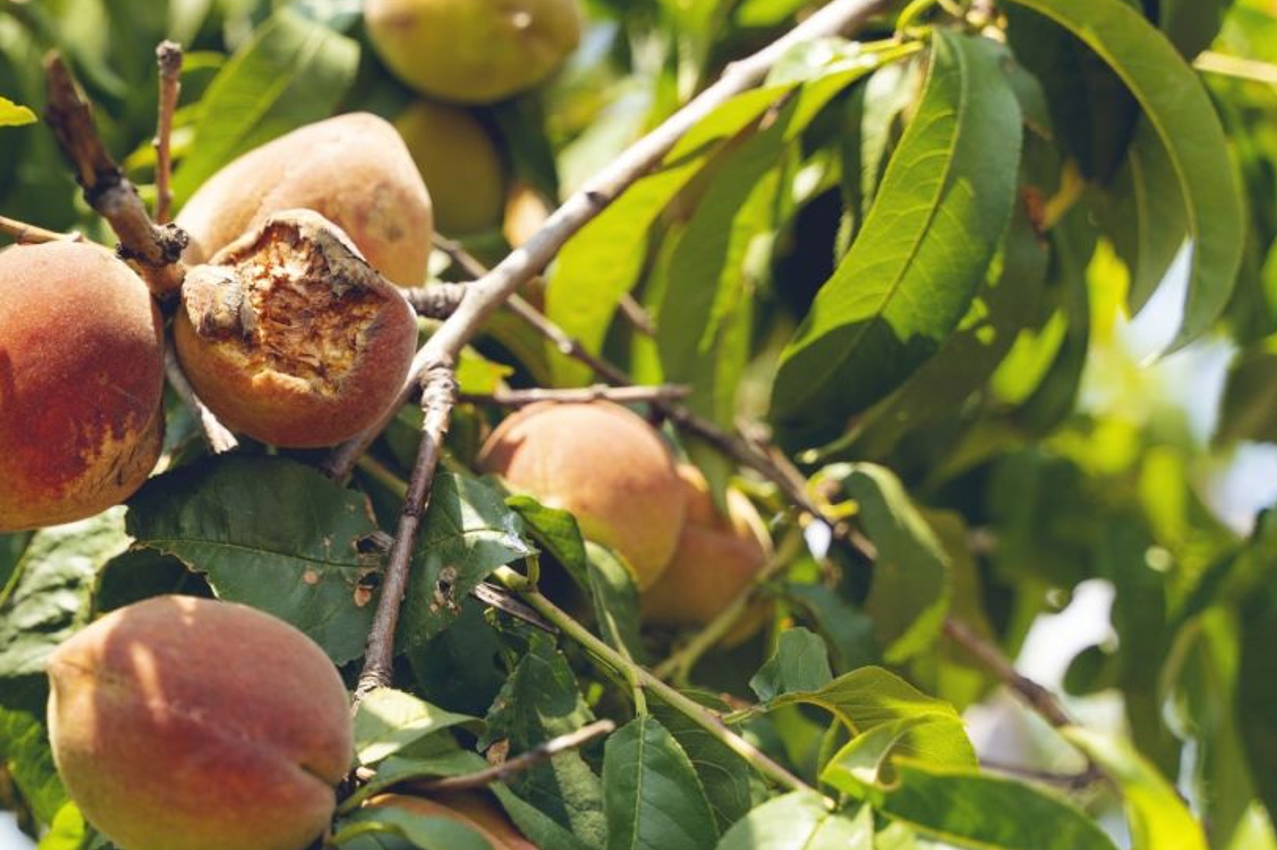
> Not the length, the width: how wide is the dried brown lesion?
4.1 cm
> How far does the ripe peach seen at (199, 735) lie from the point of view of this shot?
I'd say 49.1 cm.
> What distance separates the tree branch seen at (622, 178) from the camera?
Maybe 68.9 cm.
